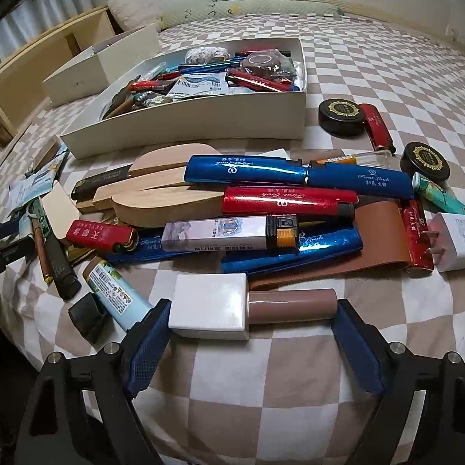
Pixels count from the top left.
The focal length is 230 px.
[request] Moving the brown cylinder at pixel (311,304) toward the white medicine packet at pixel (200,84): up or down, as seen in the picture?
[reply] Up.
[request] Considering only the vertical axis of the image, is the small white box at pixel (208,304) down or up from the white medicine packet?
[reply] Down.
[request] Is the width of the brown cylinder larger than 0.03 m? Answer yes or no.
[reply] No.
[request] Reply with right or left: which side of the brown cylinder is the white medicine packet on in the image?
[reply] Left.
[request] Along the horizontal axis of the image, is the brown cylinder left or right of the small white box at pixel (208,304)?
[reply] Right.
